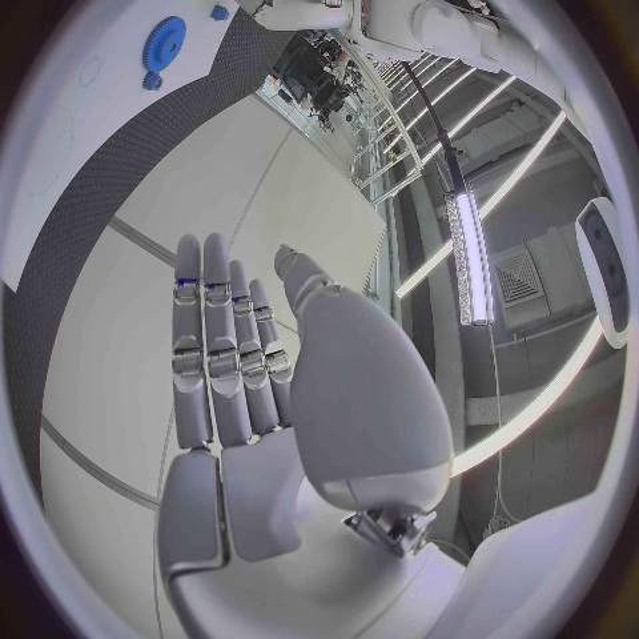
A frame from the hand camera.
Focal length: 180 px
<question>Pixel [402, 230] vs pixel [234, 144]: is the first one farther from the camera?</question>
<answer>Yes</answer>
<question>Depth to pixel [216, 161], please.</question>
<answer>82.3 cm</answer>
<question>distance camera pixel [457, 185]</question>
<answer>43.6 cm</answer>
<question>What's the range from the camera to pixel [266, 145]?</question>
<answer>93.0 cm</answer>
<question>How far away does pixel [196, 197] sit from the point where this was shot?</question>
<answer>82.2 cm</answer>
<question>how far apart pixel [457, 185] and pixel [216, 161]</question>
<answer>120.2 cm</answer>
